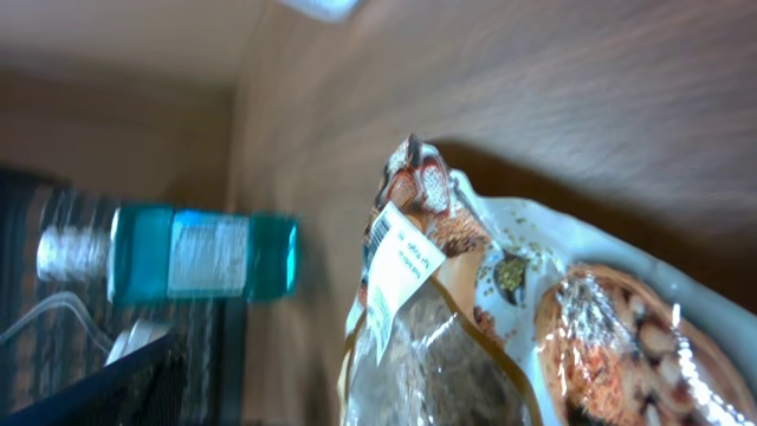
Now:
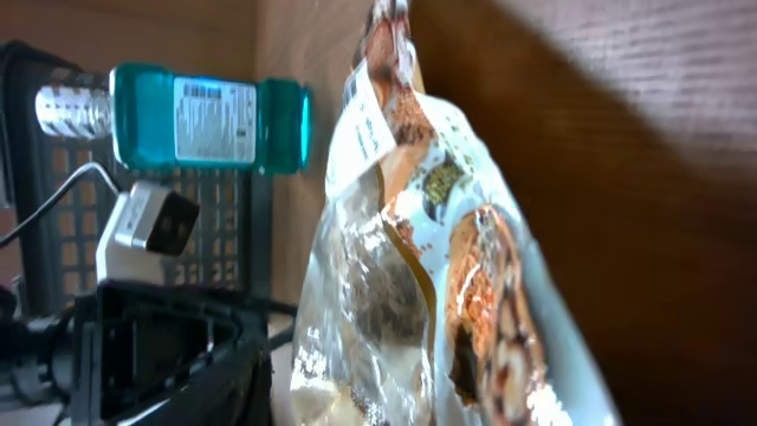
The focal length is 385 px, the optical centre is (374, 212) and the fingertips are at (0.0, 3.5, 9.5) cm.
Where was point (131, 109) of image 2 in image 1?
[130, 246]
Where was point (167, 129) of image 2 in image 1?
[162, 263]
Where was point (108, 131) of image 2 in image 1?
[104, 267]
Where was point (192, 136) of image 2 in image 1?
[186, 268]
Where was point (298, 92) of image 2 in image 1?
[287, 223]
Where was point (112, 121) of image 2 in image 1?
[111, 258]
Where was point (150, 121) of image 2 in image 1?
[146, 255]
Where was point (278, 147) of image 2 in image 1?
[267, 272]
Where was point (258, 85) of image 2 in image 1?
[251, 218]
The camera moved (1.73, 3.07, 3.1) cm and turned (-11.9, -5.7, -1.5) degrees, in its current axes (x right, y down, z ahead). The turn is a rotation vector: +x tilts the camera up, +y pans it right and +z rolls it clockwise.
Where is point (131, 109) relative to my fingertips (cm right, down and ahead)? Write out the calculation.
Same point in image 1: (130, 246)
Lens distortion: small
Without the rotation = (130, 246) rotated by (11.9, 5.7, 1.5) degrees = (180, 160)
Shift in y = 160 - 109 = 51 px
Pixels from centre = 160 - 212 = -52 px
Depth = (focal length * move down - pixels from centre * move ahead) / shift = (385 * 3.07 - (-52) * 3.1) / 51 = (1181.95 - (-161.2)) / 51 = 1343.15 / 51 = 26.3 cm
Right of the camera: about -16.8 cm
Down from the camera: about -7.1 cm
Offset = (right, down, depth) - fingertips = (-16.8, -7.1, 26.3) - (0.0, 3.5, 9.5) = (-16.8, -10.6, 16.8) cm
Between the fingers? no
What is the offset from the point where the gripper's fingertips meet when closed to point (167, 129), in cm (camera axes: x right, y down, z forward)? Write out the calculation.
Same point in image 1: (162, 263)
Lens distortion: small
Without the rotation = (162, 263) rotated by (11.9, 5.7, 1.5) degrees = (210, 177)
Shift in y = 177 - 129 = 48 px
Pixels from centre = 177 - 212 = -35 px
Depth = (focal length * move down - pixels from centre * move ahead) / shift = (385 * 3.07 - (-35) * 3.1) / 48 = (1181.95 - (-108.5)) / 48 = 1290.45 / 48 = 26.9 cm
Right of the camera = (x - centre x) * depth / focal length = (167 - 374) * 26.9 / 385 = -14.5 cm
Down from the camera = (y - centre y) * depth / focal length = (129 - 212) * 26.9 / 385 = -5.8 cm
Offset = (right, down, depth) - fingertips = (-14.5, -5.8, 26.9) - (0.0, 3.5, 9.5) = (-14.5, -9.3, 17.4) cm
Between the fingers? no
